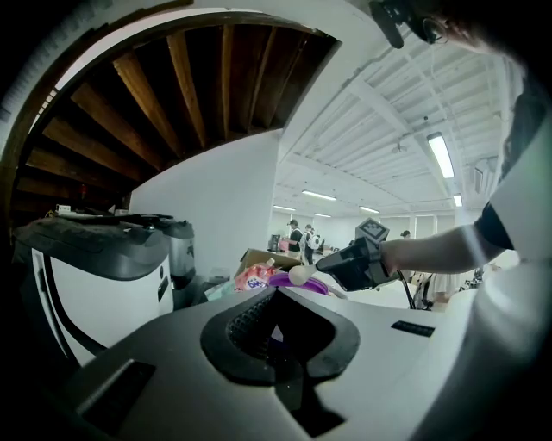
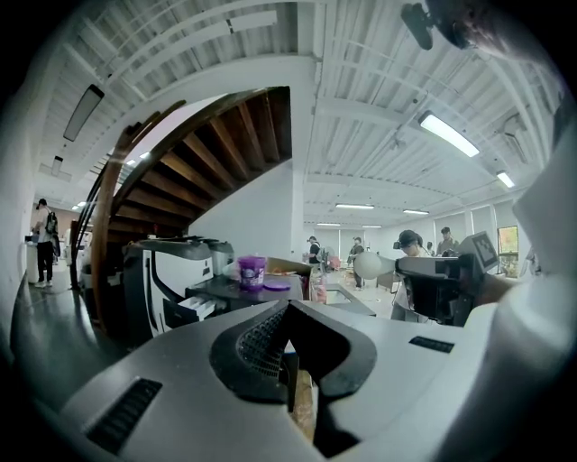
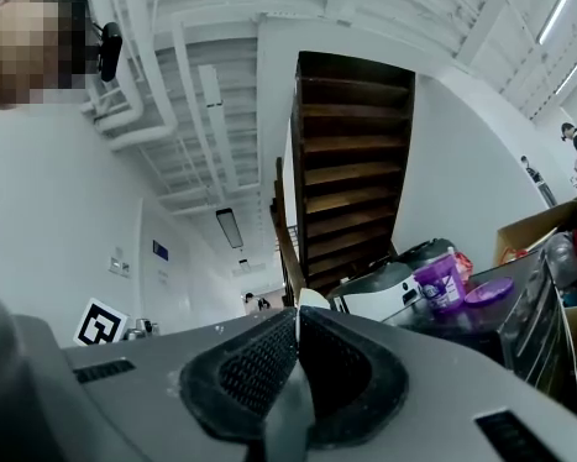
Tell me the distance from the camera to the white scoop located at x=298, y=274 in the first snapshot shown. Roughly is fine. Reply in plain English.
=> It's about 28 cm away.
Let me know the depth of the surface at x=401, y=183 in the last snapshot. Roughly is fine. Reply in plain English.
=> It's about 186 cm away.
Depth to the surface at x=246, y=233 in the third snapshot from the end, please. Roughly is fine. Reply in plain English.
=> Roughly 150 cm.
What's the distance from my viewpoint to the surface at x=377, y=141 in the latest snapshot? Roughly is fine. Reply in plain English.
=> It's roughly 156 cm from the lens.
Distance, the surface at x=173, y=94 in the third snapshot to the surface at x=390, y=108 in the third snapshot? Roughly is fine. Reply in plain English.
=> Somewhere around 193 cm.
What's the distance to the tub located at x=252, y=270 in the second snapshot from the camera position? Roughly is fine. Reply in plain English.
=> Roughly 70 cm.
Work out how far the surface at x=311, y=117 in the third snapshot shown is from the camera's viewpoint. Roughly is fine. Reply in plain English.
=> Its depth is about 127 cm.
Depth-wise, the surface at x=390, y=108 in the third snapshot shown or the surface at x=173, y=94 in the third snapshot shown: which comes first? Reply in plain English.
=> Should be the surface at x=173, y=94 in the third snapshot shown.
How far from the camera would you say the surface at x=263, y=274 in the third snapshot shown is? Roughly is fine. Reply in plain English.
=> Roughly 513 cm from the viewpoint.
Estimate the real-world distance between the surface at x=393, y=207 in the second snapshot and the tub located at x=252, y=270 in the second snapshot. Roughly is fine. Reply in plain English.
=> Best guess: 492 cm.
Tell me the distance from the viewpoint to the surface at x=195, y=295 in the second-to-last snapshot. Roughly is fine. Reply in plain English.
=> I'd estimate 59 cm.
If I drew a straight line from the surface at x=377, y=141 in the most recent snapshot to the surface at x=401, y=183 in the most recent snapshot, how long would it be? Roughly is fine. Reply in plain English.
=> Estimated: 61 cm.
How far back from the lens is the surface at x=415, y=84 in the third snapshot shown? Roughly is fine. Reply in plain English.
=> Roughly 128 cm from the viewpoint.
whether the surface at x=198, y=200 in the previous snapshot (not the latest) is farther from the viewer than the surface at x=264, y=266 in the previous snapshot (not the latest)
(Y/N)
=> Y
